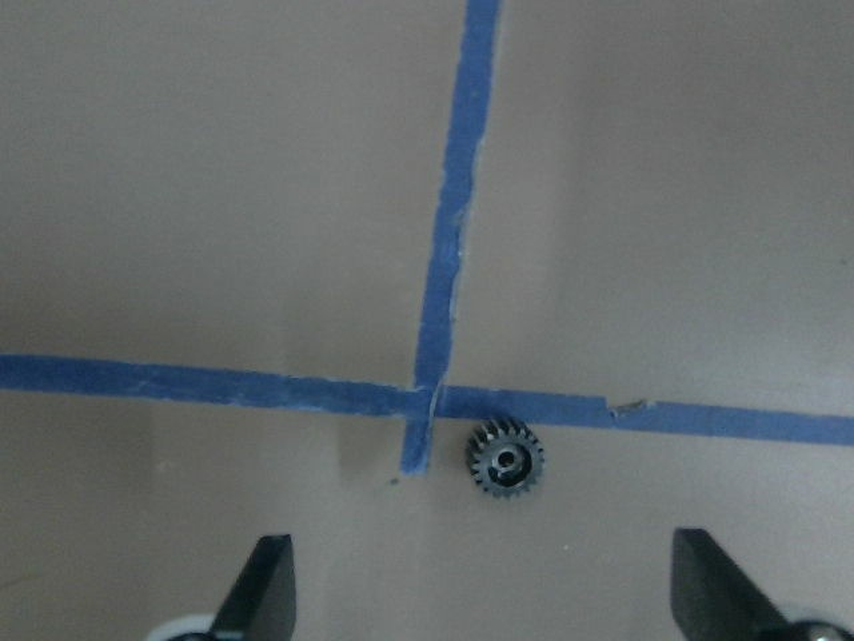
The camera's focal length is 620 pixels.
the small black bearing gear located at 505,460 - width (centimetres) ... 2.3
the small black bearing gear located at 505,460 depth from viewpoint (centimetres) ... 18.1
